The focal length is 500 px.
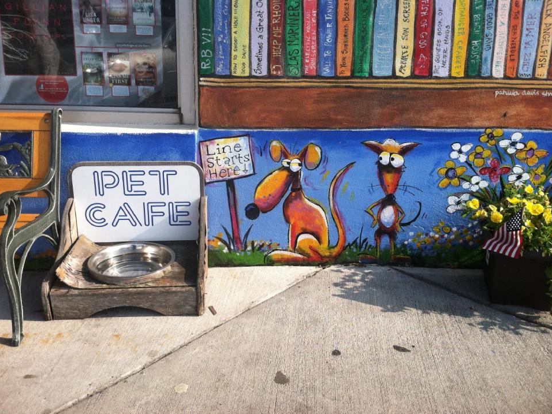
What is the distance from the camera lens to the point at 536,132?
3.64 meters

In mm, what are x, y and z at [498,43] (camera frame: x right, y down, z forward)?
(1526, -1127, 3471)

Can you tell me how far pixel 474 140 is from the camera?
3.66m

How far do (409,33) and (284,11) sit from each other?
87 centimetres

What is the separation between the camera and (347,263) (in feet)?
13.0

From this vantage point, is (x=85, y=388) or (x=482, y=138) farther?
(x=482, y=138)

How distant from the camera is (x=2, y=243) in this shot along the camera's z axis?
278 centimetres

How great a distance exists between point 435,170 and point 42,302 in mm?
2826

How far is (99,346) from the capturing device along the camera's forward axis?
9.73 feet

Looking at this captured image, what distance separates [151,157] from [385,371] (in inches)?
84.5

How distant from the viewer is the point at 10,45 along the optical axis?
365cm

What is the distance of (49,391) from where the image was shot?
102 inches

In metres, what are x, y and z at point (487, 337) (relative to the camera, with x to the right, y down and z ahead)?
(1.29, 0.79, 3.07)

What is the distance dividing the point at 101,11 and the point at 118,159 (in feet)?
3.42

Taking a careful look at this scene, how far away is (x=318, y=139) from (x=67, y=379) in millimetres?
2221

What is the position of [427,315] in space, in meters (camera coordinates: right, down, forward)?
(0.99, 0.71, 3.30)

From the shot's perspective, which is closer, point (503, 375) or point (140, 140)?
point (503, 375)

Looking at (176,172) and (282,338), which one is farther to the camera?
(176,172)

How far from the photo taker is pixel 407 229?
3.86 m

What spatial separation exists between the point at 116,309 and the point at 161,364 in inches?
26.7

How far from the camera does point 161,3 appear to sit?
3531 millimetres
